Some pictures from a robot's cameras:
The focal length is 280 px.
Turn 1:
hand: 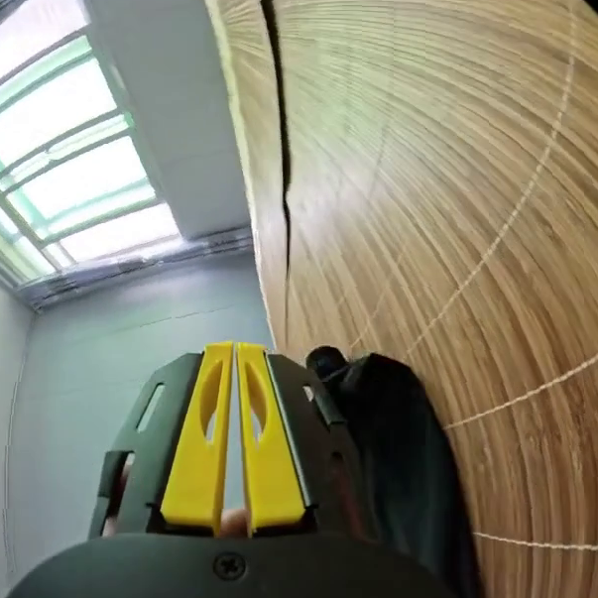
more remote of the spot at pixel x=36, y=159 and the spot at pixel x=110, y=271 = spot at pixel x=110, y=271
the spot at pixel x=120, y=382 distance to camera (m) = 1.86
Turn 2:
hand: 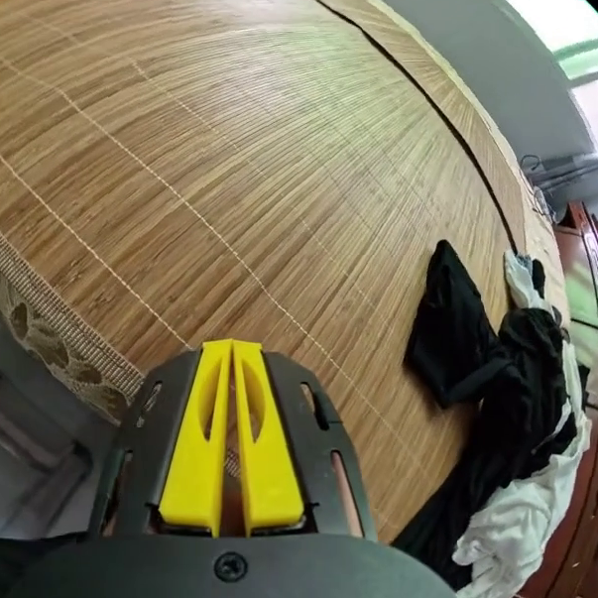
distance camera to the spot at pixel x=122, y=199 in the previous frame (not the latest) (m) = 2.10
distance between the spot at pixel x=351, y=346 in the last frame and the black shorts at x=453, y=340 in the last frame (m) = 0.14
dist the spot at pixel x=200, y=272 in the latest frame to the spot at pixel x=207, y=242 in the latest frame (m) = 0.02
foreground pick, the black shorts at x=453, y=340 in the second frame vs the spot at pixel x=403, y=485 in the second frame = spot at pixel x=403, y=485 in the second frame
